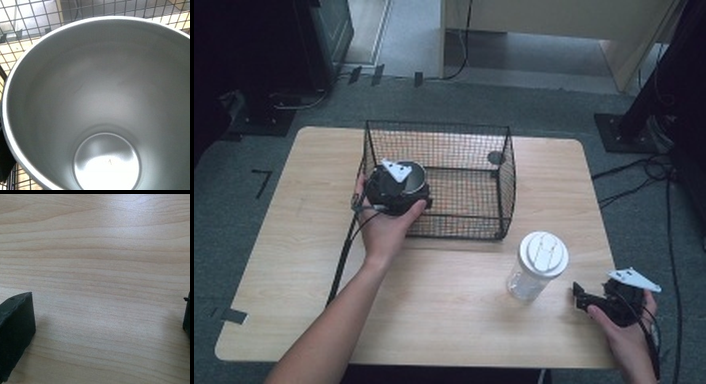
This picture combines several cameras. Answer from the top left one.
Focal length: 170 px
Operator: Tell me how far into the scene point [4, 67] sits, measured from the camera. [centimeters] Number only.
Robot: 28.5
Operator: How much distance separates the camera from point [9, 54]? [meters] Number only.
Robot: 0.311
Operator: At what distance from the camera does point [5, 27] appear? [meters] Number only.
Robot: 1.206
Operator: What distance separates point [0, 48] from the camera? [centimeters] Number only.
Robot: 31.6
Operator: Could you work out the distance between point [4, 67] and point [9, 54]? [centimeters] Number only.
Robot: 3.9
